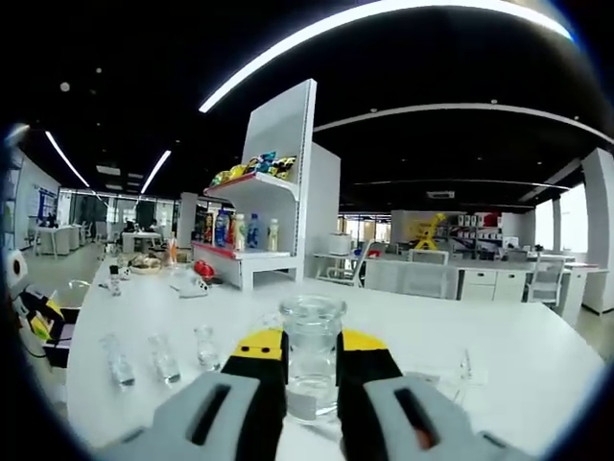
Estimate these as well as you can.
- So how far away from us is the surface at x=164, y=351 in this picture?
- 0.215 m
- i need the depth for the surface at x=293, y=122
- 1.171 m
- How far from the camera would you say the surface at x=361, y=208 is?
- 5.896 m
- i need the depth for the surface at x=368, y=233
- 5.770 m
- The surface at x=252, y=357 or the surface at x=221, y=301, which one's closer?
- the surface at x=252, y=357
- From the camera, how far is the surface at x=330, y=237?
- 2.867 m
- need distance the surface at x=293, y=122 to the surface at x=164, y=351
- 1.317 m
